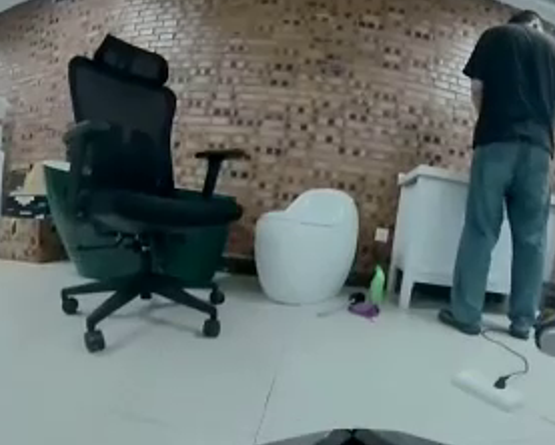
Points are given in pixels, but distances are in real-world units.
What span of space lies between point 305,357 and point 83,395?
1.989ft

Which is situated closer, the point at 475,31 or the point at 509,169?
the point at 509,169

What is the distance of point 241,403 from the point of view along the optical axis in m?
0.612

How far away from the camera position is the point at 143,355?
823 millimetres

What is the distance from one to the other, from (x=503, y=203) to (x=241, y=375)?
132.9cm

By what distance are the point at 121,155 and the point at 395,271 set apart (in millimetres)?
1664

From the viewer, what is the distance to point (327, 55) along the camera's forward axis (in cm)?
205.1

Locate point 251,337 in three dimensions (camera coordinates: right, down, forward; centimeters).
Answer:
(-10.1, 39.1, 100.7)

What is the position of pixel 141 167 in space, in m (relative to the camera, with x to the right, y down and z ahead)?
(-0.558, -0.234, 1.270)

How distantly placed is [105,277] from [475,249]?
194.1 cm

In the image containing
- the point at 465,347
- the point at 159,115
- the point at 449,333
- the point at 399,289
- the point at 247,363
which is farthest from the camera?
the point at 399,289

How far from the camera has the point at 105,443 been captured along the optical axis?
450 millimetres

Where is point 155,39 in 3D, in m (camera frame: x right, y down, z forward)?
(-0.967, -1.407, 2.255)

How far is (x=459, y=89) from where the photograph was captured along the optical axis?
1.902 m

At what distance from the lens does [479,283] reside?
113.0 centimetres

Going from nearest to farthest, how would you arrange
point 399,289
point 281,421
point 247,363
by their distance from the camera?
point 281,421 → point 247,363 → point 399,289

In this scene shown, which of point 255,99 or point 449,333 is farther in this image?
point 255,99

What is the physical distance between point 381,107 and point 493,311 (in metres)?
1.567

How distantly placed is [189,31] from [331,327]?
2.317m

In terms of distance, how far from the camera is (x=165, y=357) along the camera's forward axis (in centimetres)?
82.3

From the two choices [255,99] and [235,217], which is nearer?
[235,217]

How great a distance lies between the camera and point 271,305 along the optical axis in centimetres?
140.8

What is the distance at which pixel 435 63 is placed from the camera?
6.331 ft
